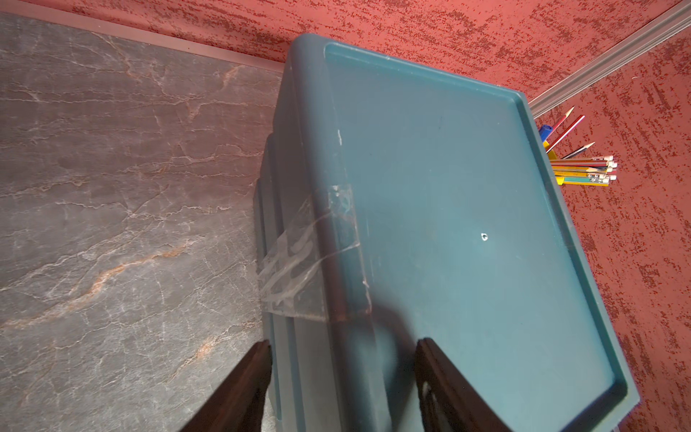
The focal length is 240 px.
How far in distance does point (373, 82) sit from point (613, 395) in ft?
0.718

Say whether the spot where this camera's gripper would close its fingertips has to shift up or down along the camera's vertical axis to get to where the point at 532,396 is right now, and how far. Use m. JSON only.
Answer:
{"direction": "down", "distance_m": 0.032}

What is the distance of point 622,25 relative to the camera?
45.0 centimetres

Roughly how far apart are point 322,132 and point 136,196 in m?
0.263

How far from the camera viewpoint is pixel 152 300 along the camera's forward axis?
9.49 inches

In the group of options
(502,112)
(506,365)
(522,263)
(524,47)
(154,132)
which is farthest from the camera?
(524,47)

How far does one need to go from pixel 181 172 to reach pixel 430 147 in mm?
279

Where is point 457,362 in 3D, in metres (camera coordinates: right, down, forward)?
(0.049, 0.059, 0.104)

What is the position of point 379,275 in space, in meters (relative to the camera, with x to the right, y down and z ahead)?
(0.015, 0.023, 0.098)

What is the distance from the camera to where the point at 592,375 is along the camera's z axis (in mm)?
141

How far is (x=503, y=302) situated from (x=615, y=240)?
0.646 m

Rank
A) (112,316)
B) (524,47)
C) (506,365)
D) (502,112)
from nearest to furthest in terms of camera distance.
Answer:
1. (506,365)
2. (502,112)
3. (112,316)
4. (524,47)

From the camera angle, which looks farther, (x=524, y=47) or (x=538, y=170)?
(x=524, y=47)

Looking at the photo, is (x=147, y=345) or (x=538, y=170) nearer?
(x=538, y=170)

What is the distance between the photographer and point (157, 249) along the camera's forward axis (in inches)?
10.01

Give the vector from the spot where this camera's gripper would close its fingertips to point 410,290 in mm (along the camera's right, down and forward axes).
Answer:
(29, -20, 8)

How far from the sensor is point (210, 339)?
25.1 centimetres

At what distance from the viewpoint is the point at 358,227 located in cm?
10.1

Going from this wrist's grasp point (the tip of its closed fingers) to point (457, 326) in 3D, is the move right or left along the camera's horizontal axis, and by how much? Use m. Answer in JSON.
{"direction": "right", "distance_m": 0.052}

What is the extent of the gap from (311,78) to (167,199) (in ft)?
0.805

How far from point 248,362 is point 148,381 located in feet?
0.754

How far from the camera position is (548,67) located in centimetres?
52.5

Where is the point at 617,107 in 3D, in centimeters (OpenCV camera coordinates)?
(58.7, -21.3, 51.6)

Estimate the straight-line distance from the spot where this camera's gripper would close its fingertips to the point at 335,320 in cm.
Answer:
1.9

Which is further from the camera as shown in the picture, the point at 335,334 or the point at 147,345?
the point at 147,345

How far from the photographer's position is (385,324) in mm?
93

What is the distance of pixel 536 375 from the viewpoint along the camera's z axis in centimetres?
12.3
